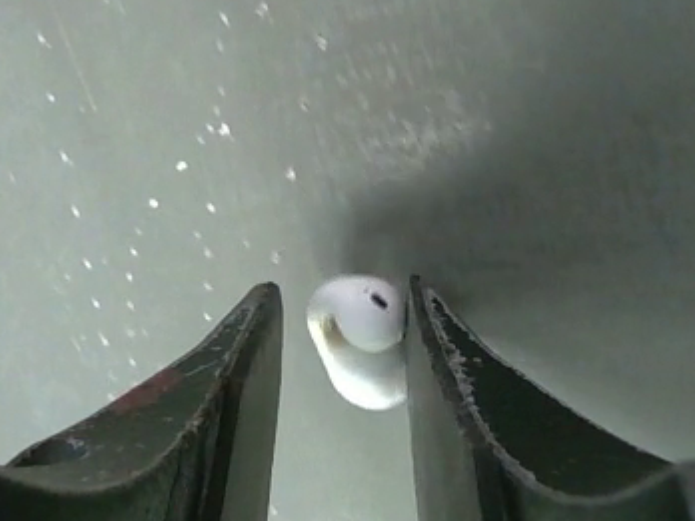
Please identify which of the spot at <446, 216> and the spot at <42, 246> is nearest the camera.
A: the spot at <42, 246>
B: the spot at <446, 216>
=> B
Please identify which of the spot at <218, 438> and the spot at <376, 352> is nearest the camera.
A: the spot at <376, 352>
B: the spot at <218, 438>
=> B
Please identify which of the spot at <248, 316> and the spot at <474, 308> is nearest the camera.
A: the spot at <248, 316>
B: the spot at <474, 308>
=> A
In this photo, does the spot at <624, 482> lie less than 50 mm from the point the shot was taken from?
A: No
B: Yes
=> A
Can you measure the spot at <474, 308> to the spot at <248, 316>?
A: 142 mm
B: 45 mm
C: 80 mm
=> B
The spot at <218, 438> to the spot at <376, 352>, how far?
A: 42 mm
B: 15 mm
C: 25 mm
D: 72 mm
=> D
